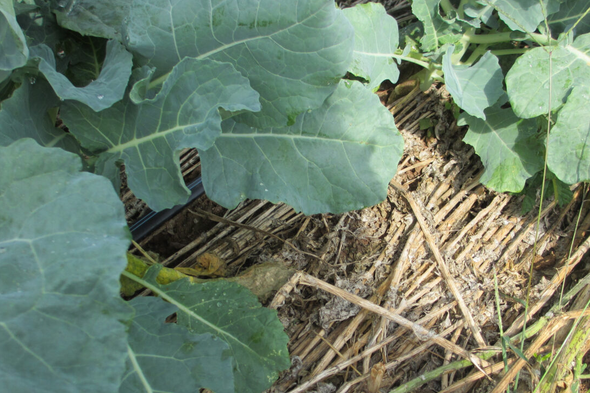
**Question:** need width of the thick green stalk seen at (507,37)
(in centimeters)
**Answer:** I'd estimate 1.2 cm.

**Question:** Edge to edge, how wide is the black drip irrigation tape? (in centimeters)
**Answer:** Around 1.3 cm across.

